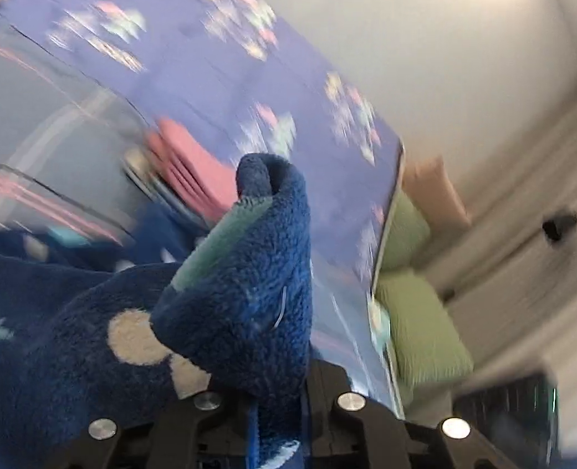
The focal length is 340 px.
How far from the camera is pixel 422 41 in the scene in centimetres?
127.0

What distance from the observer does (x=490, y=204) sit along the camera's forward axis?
1.529 meters

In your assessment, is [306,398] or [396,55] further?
[396,55]

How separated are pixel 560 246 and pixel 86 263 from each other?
1.608m

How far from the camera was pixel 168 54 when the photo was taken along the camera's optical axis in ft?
2.658

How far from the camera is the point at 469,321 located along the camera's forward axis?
4.279ft

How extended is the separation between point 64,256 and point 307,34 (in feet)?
4.286

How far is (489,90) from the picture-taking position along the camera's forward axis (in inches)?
55.94

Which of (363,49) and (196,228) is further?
(363,49)

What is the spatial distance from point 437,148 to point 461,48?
53.7cm

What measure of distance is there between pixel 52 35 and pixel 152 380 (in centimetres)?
85.2

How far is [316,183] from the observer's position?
1122mm

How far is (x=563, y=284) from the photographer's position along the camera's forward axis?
1049 mm

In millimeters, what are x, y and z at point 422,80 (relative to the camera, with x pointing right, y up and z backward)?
(621, 715, -1380)

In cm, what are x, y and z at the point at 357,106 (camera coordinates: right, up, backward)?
(28.9, 53.8, -133.9)

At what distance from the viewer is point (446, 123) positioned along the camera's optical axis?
151.1cm

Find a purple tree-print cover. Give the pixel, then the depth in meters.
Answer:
[193,64], 0.858 meters
